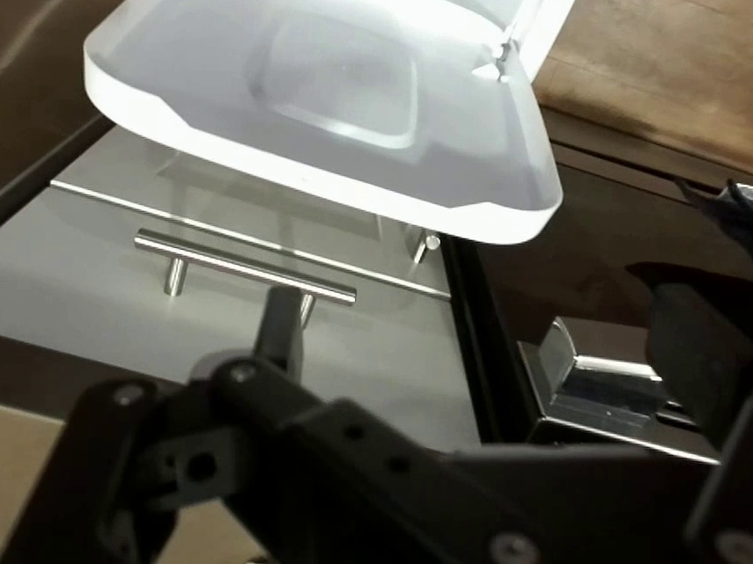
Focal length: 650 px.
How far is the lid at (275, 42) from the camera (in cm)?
44.4
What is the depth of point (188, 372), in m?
0.33
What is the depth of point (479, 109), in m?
0.46
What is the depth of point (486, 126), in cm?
44.3
